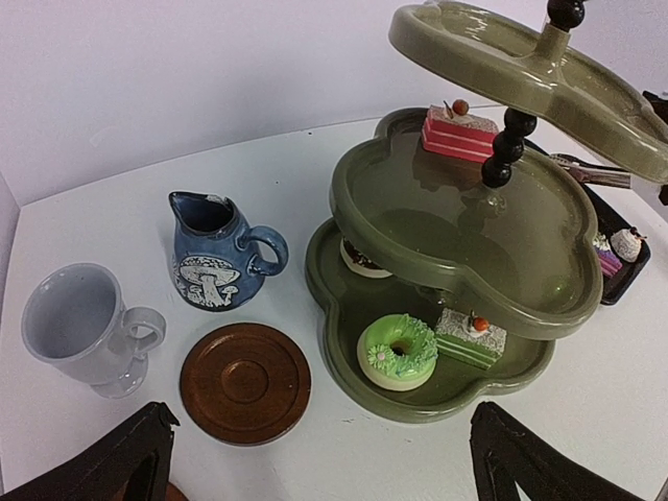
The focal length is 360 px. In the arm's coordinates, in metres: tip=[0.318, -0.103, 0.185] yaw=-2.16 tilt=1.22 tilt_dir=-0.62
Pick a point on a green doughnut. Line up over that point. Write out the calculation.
Green doughnut: pixel (395, 362)
Spot straight below the gripper: (303, 486)
Offset right in the picture ≈ 0.068 m
Offset up in the picture ≈ 0.092 m
Picture right, in the arm's axes = (cos(yaw), sin(yaw)) = (cos(-2.16), sin(-2.16)) = (-0.556, -0.831)
Picture up, in the arm's axes = (-sin(yaw), cos(yaw)) = (0.831, -0.556)
Move = offset right × picture right + offset up × picture up = 0.068 × (-0.556, -0.831) + 0.092 × (0.831, -0.556) = (0.039, -0.108) m
Target = tip + move = (0.318, -0.103) + (0.039, -0.108) = (0.357, -0.211) m
Distance to move = √(0.039² + (-0.108)²) = 0.115 m
Lined up already (within 0.02 m)? 0.115 ≥ 0.02, so no
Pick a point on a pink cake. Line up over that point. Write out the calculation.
Pink cake: pixel (457, 135)
Spot straight below the gripper: (303, 486)
Offset right in the picture ≈ 0.114 m
Offset up in the picture ≈ 0.230 m
Picture right, in the arm's axes = (cos(yaw), sin(yaw)) = (cos(-2.16), sin(-2.16)) = (-0.556, -0.831)
Picture up, in the arm's axes = (-sin(yaw), cos(yaw)) = (0.831, -0.556)
Move = offset right × picture right + offset up × picture up = 0.114 × (-0.556, -0.831) + 0.230 × (0.831, -0.556) = (0.128, -0.223) m
Target = tip + move = (0.318, -0.103) + (0.128, -0.223) = (0.446, -0.326) m
Distance to move = √(0.128² + (-0.223)²) = 0.257 m
Lined up already (within 0.02 m)? 0.257 ≥ 0.02, so no
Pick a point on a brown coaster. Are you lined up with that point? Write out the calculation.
Brown coaster: pixel (244, 375)
Spot straight below the gripper: (303, 486)
Offset right in the picture ≈ -0.052 m
Offset up in the picture ≈ 0.090 m
Picture right, in the arm's axes = (cos(yaw), sin(yaw)) = (cos(-2.16), sin(-2.16)) = (-0.556, -0.831)
Picture up, in the arm's axes = (-sin(yaw), cos(yaw)) = (0.831, -0.556)
Move = offset right × picture right + offset up × picture up = -0.052 × (-0.556, -0.831) + 0.090 × (0.831, -0.556) = (0.104, -0.007) m
Target = tip + move = (0.318, -0.103) + (0.104, -0.007) = (0.422, -0.110) m
Distance to move = √(0.104² + (-0.007)²) = 0.104 m
Lined up (within 0.02 m)? 0.104 ≥ 0.02, so no
